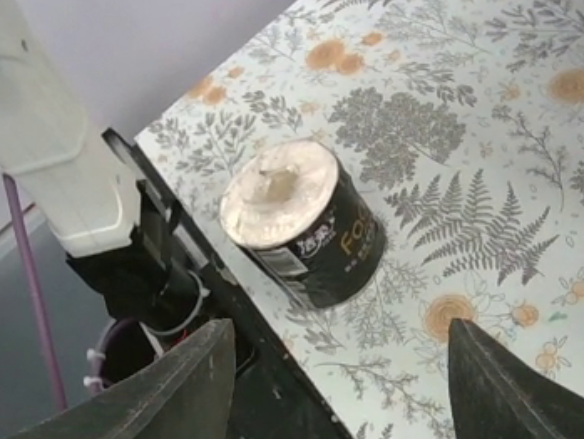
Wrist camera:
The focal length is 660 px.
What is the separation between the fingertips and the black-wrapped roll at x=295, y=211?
About 33.4cm straight-line.

